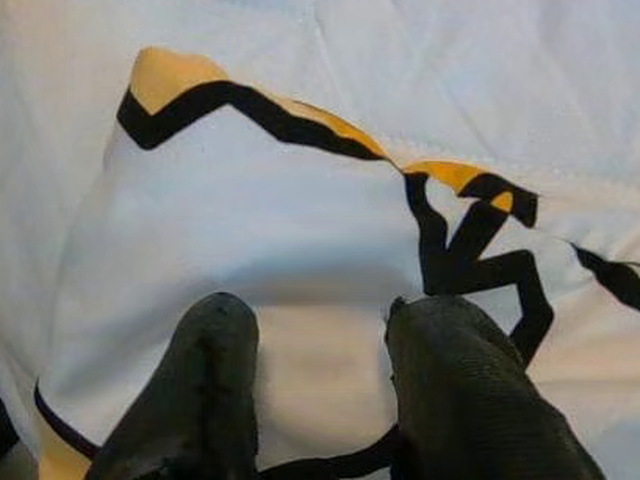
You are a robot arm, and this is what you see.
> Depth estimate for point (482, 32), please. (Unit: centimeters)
16.4 centimeters
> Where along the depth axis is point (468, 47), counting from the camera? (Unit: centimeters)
16.2 centimeters
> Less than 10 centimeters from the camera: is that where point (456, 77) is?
no
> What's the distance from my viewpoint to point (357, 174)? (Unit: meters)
0.128 meters
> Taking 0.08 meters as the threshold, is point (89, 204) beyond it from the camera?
yes
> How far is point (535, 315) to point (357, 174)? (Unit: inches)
1.7 inches
